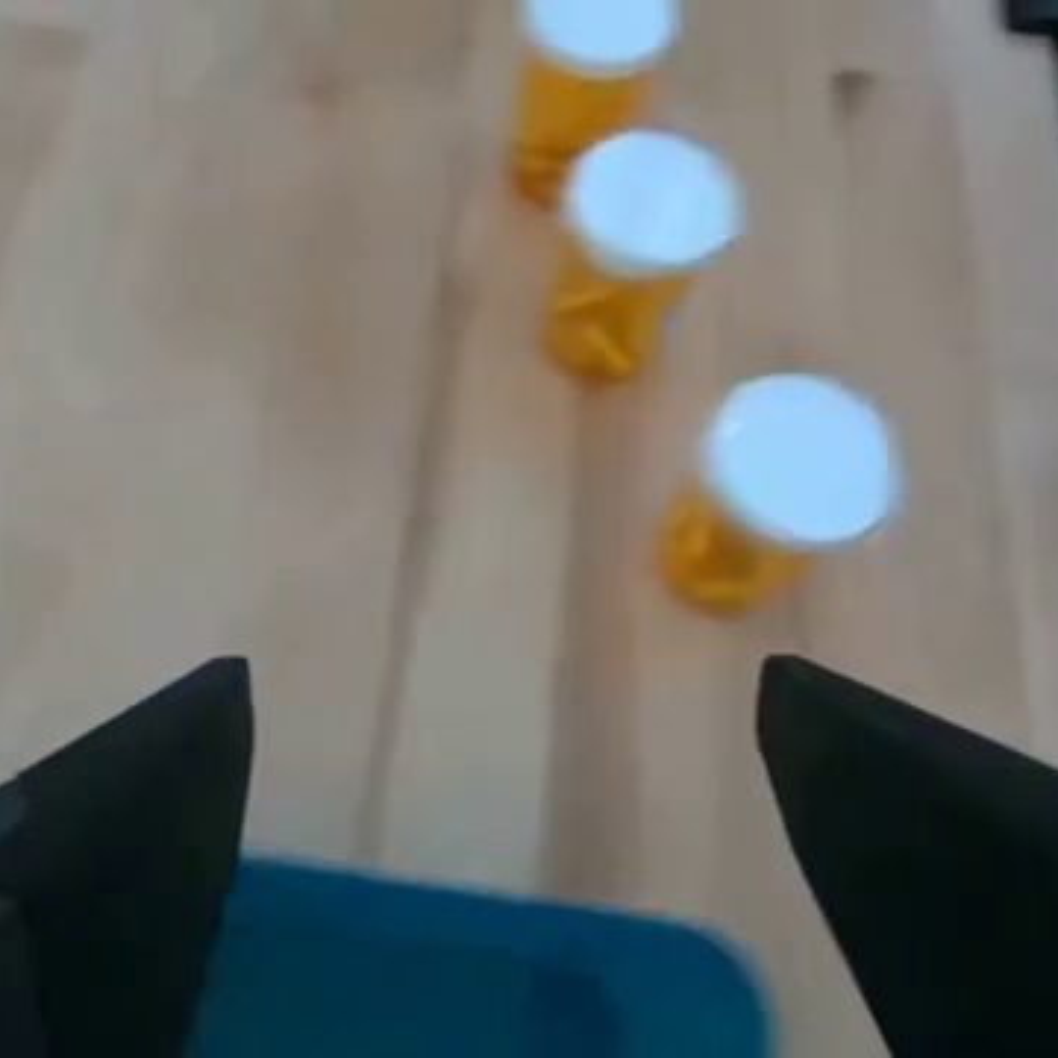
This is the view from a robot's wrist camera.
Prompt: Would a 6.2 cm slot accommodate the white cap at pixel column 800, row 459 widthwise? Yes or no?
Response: Yes.

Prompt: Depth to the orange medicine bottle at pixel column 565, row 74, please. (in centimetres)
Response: 28.0 cm.

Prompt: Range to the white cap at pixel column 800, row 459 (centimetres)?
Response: The white cap at pixel column 800, row 459 sits about 22.4 cm away.

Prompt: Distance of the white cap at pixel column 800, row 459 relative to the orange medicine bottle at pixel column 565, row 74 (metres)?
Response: Estimated: 0.139 m.

